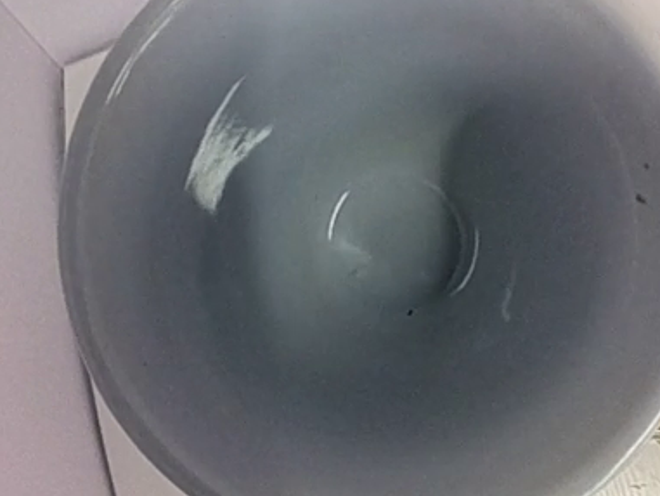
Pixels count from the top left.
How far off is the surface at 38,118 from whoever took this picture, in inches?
Somewhere near 16.7 inches.
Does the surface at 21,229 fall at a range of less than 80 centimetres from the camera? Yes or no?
yes
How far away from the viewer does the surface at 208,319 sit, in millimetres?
I'd say 94 millimetres.
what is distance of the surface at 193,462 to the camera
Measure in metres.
Depth: 0.073 metres.
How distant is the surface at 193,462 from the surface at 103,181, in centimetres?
I'd say 3.9 centimetres.
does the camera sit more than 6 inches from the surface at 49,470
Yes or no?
yes
